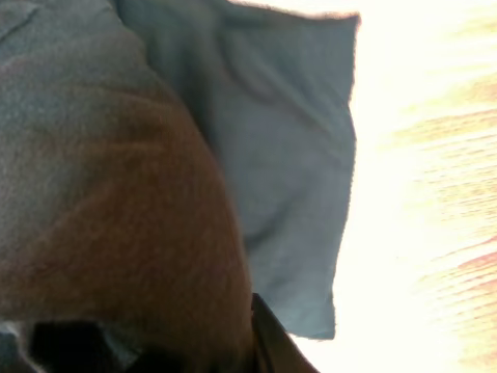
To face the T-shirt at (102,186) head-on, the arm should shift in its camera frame up.
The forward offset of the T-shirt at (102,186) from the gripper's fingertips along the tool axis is 2.0 inches.
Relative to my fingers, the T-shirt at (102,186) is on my left.
